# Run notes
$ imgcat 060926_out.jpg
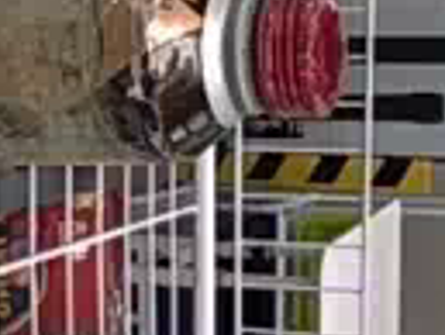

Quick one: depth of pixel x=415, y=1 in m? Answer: about 2.06 m
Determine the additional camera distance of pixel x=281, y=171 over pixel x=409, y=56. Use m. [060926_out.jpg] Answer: about 0.93 m
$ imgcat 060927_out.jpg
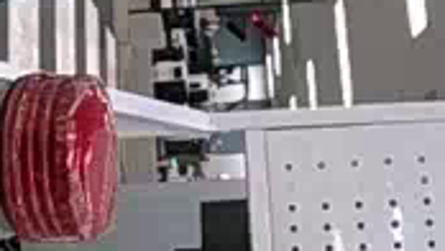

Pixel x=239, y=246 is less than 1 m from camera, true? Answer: no
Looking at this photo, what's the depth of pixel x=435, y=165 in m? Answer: about 0.45 m
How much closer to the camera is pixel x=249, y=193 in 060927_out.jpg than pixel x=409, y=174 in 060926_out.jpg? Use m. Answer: 1.60 m
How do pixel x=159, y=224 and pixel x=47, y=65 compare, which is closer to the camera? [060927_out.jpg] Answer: pixel x=159, y=224
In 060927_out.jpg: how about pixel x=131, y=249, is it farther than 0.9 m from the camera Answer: yes
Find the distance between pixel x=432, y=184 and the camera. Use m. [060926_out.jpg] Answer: about 2.03 m
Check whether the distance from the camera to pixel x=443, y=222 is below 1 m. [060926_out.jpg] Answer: no
